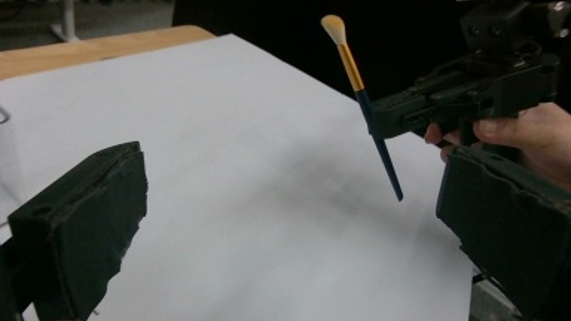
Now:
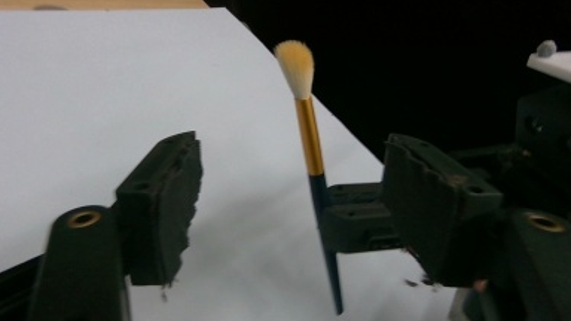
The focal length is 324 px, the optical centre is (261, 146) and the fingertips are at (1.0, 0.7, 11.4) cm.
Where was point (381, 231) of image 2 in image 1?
[410, 112]
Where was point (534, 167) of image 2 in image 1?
[485, 55]
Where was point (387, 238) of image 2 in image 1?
[415, 115]
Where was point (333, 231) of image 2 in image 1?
[380, 124]
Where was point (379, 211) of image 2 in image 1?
[406, 101]
